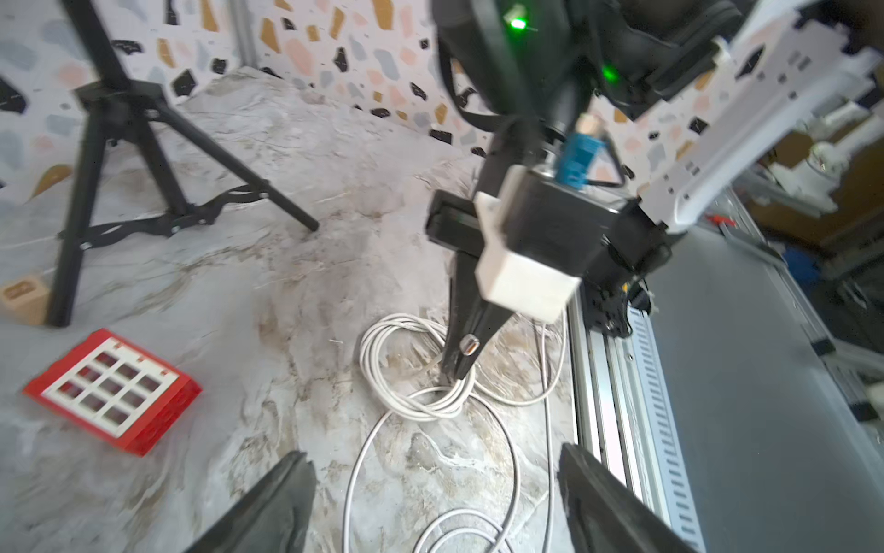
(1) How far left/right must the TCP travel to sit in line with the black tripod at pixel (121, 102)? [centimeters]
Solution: Left: 27.7 cm.
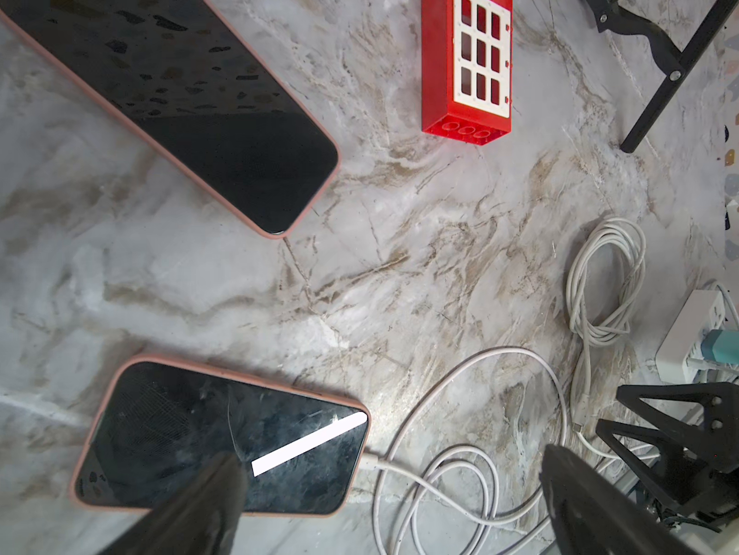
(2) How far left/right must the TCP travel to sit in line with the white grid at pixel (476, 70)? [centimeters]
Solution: Right: 6.1 cm.
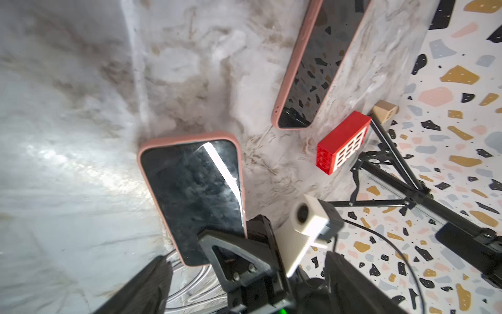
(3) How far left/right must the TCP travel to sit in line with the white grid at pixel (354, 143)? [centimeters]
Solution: Right: 19.1 cm.
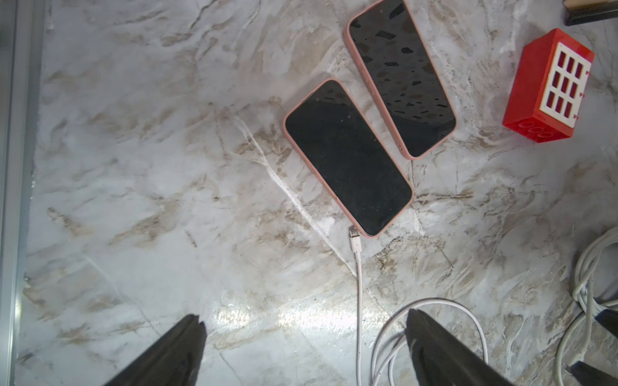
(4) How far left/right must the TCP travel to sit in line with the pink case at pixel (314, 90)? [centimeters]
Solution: Right: 0.9 cm.
